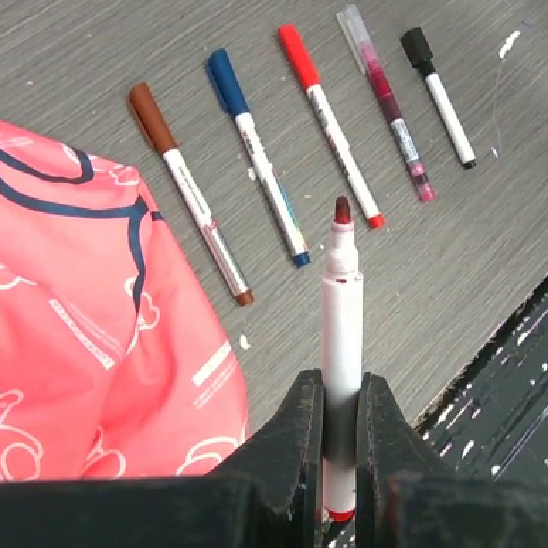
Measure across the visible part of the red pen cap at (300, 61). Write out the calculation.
Actual size ~ 4.1 cm
Edges: (284, 26), (312, 85)
Size in the image = sqrt((312 - 284)**2 + (85 - 26)**2) = 65 px
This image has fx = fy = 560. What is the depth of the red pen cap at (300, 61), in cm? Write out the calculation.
Depth = focal length * actual size / size in the image = 560 * 4.1 / 65 = 35.3 cm
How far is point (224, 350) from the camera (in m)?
0.308
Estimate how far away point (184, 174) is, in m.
0.322
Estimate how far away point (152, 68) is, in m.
0.330
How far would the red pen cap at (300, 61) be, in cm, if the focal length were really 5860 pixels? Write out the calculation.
Depth = focal length * actual size / size in the image = 5860 * 4.1 / 65 = 369.6 cm
